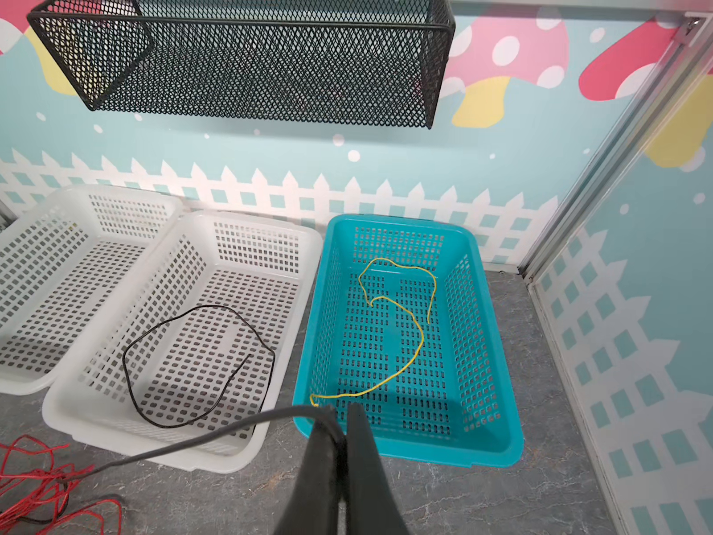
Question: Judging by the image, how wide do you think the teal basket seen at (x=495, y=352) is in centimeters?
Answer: 26.7

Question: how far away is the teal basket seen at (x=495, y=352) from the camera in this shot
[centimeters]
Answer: 40.3

